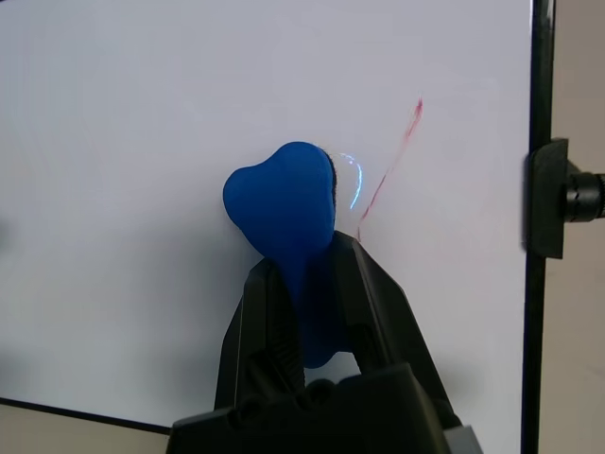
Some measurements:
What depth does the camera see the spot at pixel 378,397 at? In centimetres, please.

The spot at pixel 378,397 sits about 6.3 centimeters away.

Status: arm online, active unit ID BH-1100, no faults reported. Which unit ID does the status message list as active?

The active unit ID is BH-1100.

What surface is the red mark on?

On the whiteboard

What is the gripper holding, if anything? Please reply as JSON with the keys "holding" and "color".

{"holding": "eraser", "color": "blue"}

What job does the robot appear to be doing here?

Wiping a whiteboard clean

